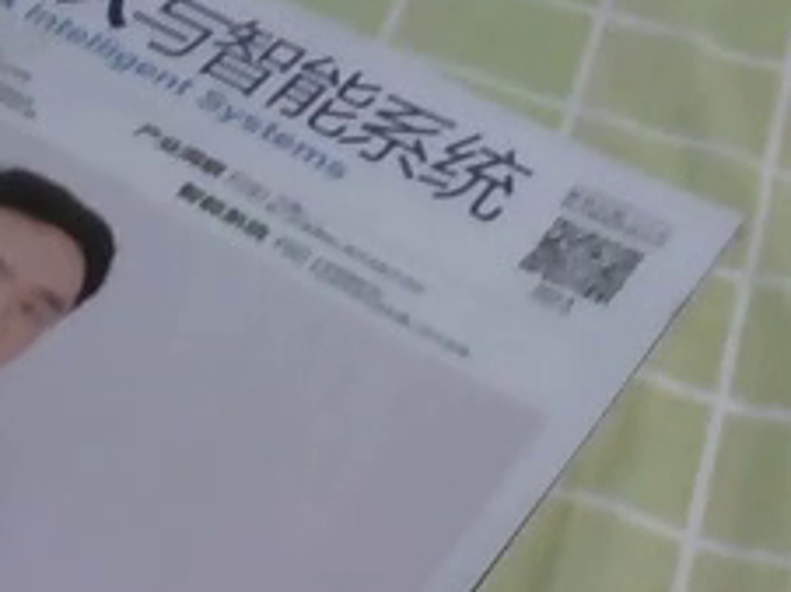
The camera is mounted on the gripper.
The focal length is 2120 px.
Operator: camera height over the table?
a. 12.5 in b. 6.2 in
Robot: a.
